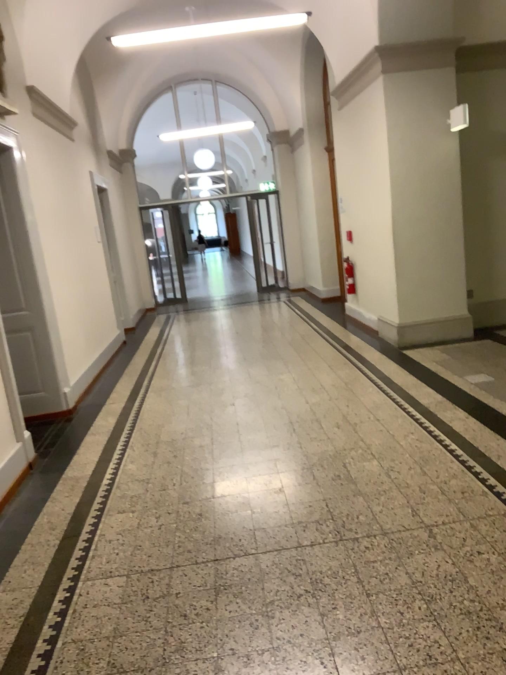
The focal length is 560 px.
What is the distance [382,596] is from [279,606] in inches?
16.0

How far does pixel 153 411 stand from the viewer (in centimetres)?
482

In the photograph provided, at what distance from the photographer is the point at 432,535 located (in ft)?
8.41

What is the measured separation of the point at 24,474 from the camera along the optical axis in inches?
148

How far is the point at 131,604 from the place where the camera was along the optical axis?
235 cm

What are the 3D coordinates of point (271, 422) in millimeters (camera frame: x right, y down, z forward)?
(131, 650, 4246)

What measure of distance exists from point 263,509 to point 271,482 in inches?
12.0

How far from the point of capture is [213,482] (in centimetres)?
337

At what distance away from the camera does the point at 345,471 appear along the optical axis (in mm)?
3307

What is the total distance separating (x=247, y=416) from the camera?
441 centimetres

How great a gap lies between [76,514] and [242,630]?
143 cm

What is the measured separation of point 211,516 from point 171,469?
0.72 meters

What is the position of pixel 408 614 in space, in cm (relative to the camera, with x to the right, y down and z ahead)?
(58, 104, 210)

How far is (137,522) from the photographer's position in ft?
9.88

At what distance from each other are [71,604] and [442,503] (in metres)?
1.80

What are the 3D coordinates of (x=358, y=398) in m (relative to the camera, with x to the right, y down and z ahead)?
(0.84, 0.50, 4.52)

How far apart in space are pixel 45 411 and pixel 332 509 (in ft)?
9.52

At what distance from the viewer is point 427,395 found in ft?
14.4
